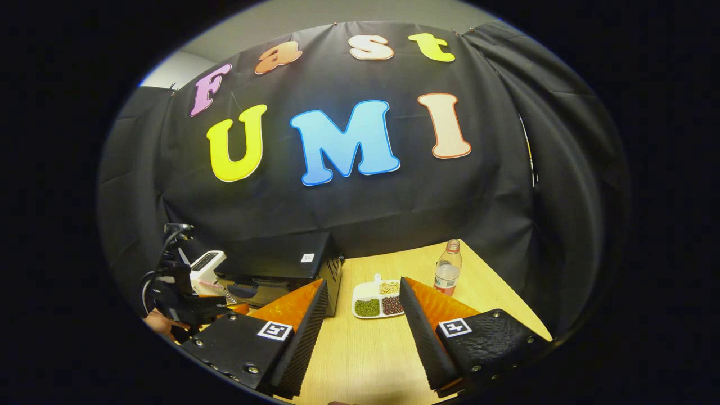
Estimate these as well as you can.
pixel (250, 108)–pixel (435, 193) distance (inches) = 31.7
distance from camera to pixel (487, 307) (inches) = 12.3
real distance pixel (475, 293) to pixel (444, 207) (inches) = 14.8
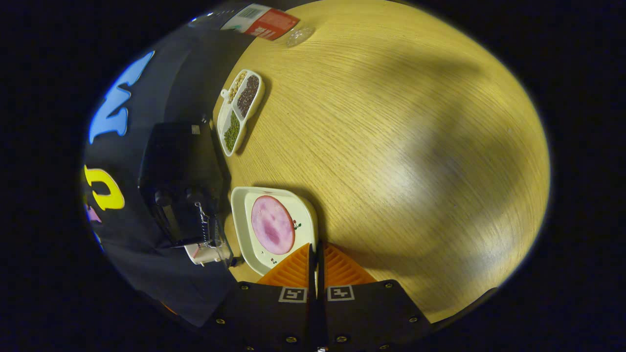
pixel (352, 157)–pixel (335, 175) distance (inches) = 0.9
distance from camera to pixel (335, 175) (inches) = 4.8
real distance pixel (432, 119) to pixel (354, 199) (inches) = 3.4
